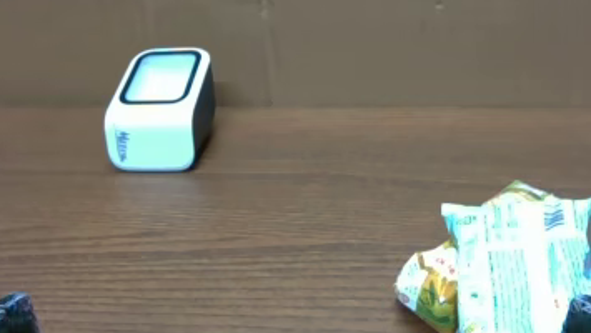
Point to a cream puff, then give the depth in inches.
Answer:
No cream puff in view, so I can't say.
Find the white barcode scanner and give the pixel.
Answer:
[160, 107]
